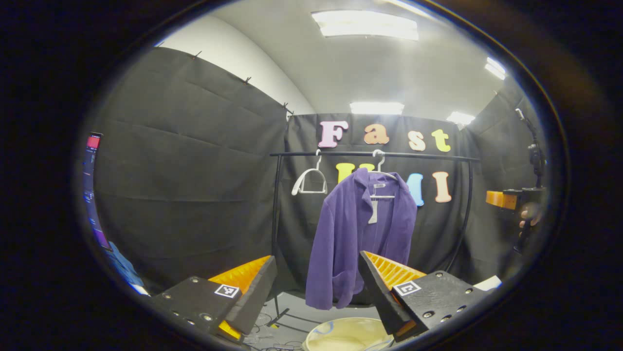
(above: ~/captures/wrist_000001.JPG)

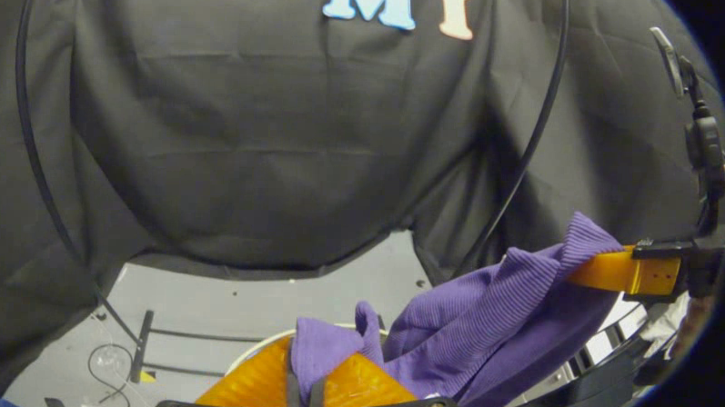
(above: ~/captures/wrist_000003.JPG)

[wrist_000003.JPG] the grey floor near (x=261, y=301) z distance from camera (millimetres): 898
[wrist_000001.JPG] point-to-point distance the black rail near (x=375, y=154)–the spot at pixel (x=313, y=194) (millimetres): 788
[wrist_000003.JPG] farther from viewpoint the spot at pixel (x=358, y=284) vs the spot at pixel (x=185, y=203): spot at pixel (x=358, y=284)
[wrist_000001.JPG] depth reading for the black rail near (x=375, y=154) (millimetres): 555
